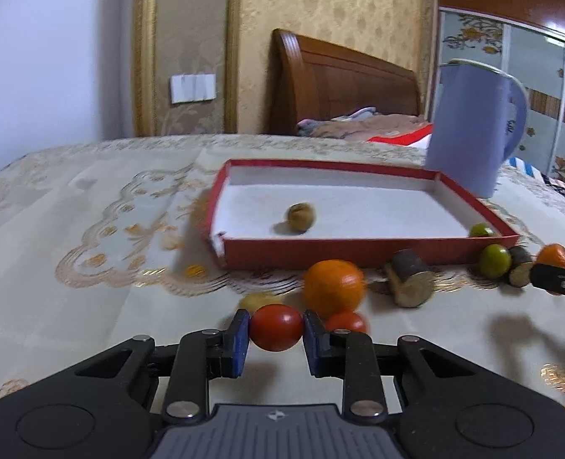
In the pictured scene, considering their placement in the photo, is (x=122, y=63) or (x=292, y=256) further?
(x=122, y=63)

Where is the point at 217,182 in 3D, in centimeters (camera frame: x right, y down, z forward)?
(-7.1, -5.2, 33.4)

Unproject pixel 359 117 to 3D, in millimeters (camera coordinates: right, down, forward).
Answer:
(406, -588, 1539)

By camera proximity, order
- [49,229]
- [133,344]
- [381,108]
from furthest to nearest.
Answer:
[381,108]
[49,229]
[133,344]

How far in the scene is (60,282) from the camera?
0.21 m

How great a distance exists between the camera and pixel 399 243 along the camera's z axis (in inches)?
9.73

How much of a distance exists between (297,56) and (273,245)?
48.48 inches

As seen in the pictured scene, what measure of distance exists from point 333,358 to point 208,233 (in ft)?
0.53

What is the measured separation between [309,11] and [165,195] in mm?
1388

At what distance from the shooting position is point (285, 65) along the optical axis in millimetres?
1187

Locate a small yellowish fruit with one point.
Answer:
(260, 300)

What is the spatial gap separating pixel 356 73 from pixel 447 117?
1335 millimetres

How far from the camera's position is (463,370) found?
0.07 meters

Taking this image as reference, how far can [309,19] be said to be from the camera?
1291 millimetres

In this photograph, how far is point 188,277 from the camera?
0.782 ft

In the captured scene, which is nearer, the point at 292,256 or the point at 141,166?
the point at 292,256

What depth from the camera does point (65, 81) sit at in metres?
0.68

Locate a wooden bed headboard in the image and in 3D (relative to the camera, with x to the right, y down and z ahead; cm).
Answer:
[341, 85], at (31.2, -75.4, 149.7)

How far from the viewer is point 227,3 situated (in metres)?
0.89

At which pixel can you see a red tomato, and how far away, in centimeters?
(277, 326), 13.5 centimeters
